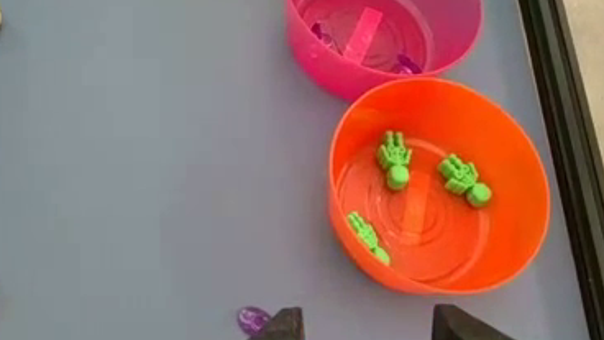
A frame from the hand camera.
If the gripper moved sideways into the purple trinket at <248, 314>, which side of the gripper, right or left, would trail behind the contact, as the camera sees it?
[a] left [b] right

b

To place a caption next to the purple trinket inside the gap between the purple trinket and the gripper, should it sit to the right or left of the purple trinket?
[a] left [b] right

b

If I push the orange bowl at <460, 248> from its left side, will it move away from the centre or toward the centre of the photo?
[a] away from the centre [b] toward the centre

a

